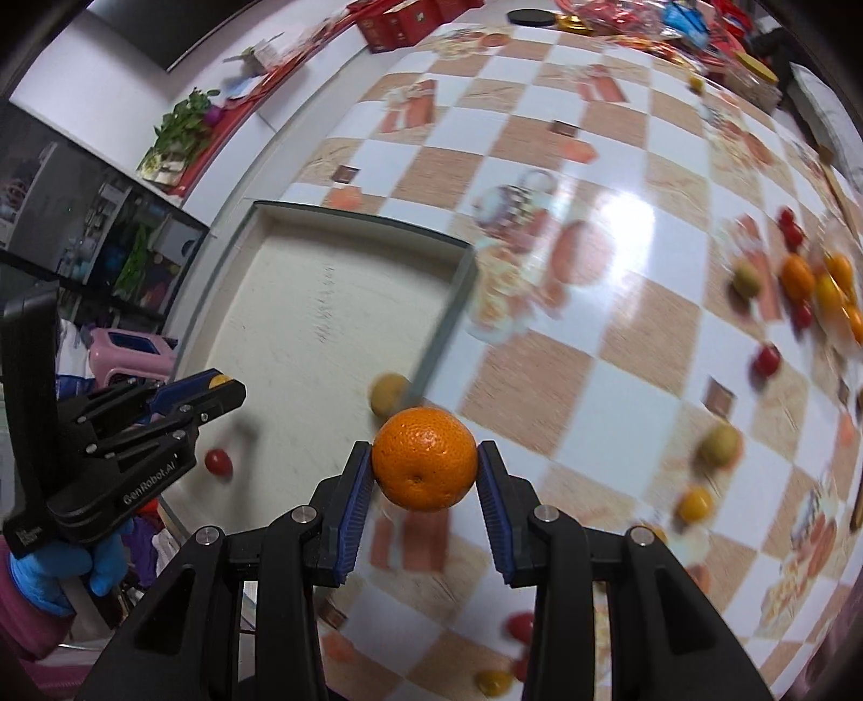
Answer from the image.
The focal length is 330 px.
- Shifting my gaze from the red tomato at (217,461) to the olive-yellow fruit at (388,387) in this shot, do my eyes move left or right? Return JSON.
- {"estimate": "right"}
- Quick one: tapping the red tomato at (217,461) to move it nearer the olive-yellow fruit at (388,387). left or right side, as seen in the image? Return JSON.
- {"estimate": "left"}
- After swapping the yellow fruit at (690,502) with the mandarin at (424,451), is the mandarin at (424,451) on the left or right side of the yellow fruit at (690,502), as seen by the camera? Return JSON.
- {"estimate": "right"}
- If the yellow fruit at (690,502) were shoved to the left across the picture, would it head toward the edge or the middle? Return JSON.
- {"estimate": "the middle"}
